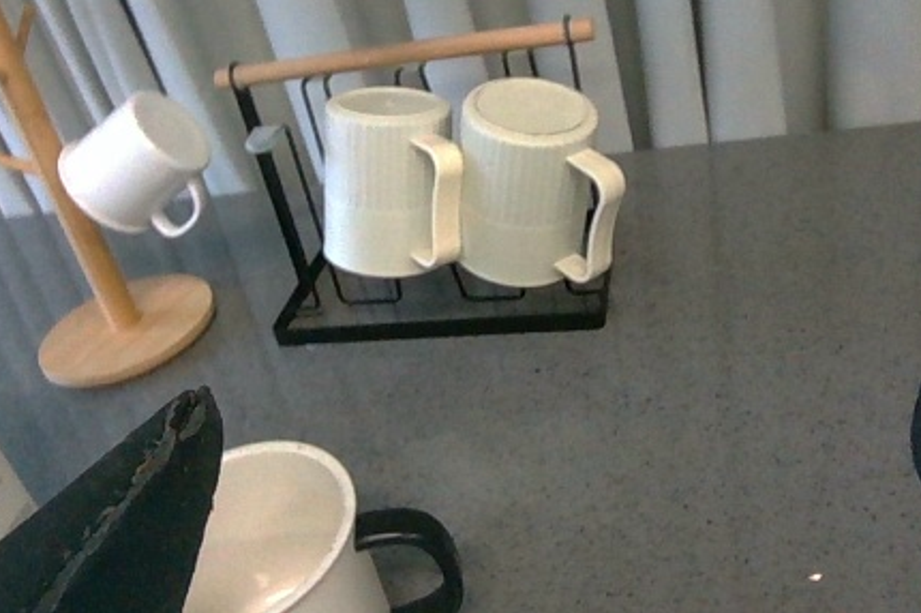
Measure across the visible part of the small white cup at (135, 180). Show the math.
Actual size ≈ 9.0 cm
Edges: (90, 215), (201, 131)
Size in pixels = √((201 - 90)² + (215 - 131)²) = 139 px
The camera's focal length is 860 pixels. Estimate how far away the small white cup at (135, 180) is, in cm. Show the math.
Depth = focal length · actual size / size in pixels = 860 · 9.0 / 139 = 55.7 cm
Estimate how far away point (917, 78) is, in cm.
67.7
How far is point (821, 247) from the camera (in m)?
0.56
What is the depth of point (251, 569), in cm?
37.0
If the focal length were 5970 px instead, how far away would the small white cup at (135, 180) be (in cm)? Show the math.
Depth = focal length · actual size / size in pixels = 5970 · 9.0 / 139 = 386.5 cm
